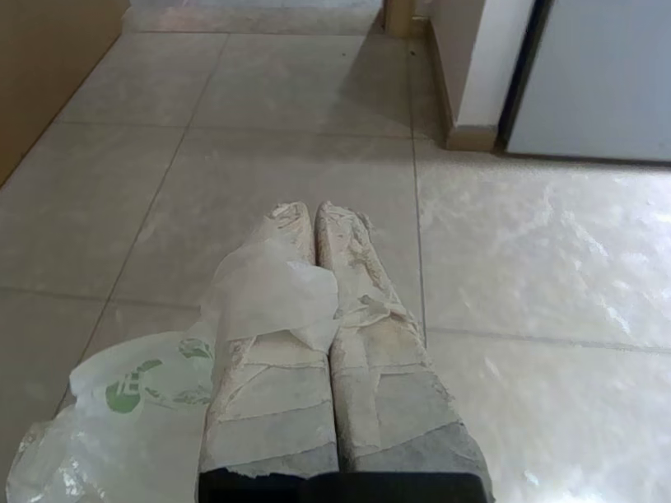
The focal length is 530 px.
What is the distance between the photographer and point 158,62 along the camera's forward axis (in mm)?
1683

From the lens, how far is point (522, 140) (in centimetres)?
132.0

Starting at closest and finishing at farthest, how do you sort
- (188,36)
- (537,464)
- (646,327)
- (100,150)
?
(537,464) → (646,327) → (100,150) → (188,36)

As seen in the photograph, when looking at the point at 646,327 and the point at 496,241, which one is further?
the point at 496,241

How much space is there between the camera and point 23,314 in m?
0.96

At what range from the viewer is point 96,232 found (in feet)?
3.69

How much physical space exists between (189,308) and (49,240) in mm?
387

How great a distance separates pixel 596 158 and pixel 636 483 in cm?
80.2

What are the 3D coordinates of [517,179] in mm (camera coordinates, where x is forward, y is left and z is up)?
(1310, -416, 168)

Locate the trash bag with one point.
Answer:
[124,413]

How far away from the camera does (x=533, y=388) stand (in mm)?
922

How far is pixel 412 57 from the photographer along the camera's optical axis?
5.686ft

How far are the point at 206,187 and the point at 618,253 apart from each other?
893 mm

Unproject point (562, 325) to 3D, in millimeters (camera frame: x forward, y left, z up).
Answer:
(1014, -400, -134)

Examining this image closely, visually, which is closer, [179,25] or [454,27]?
[454,27]

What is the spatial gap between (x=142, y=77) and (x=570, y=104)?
119.8cm

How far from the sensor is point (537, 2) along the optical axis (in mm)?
1130

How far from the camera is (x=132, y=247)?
1.10 m
